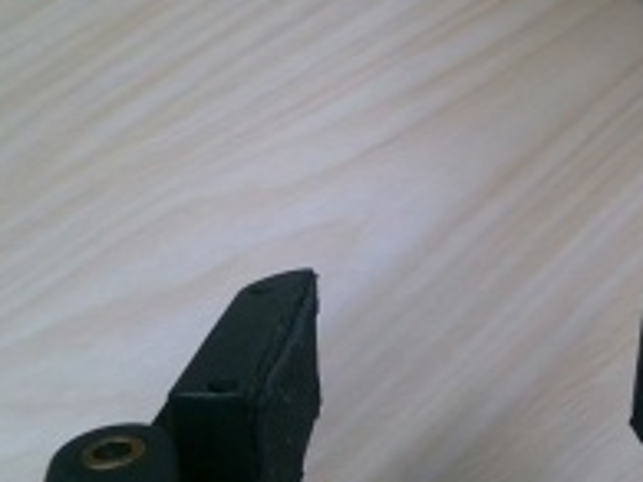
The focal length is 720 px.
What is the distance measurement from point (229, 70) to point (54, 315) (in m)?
0.072

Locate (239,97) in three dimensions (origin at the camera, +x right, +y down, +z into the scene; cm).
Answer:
(-1.9, -3.4, 17.8)

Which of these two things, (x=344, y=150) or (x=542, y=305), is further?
(x=344, y=150)

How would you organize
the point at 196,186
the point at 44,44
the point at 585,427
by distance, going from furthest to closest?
the point at 44,44 → the point at 196,186 → the point at 585,427

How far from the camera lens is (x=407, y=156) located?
166 millimetres

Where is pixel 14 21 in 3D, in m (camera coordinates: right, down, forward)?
(-0.075, -0.054, 0.195)

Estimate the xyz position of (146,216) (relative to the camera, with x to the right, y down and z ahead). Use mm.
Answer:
(-37, -5, 162)

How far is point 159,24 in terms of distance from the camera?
0.628ft

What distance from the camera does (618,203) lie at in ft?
0.511

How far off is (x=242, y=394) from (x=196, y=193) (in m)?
0.097

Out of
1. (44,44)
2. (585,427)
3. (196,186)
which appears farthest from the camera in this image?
(44,44)

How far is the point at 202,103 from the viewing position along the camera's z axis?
17.8 cm

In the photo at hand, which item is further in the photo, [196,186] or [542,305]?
[196,186]

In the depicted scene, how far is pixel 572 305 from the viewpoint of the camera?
0.144 m

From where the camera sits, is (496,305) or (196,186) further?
(196,186)

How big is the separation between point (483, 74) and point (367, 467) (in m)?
0.101

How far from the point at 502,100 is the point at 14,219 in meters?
0.114

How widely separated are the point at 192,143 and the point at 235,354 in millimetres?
99

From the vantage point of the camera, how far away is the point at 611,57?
0.178m

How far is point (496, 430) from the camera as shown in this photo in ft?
0.432

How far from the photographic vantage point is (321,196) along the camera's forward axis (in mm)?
162

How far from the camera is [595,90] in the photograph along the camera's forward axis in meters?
0.173

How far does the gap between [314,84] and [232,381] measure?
116 millimetres
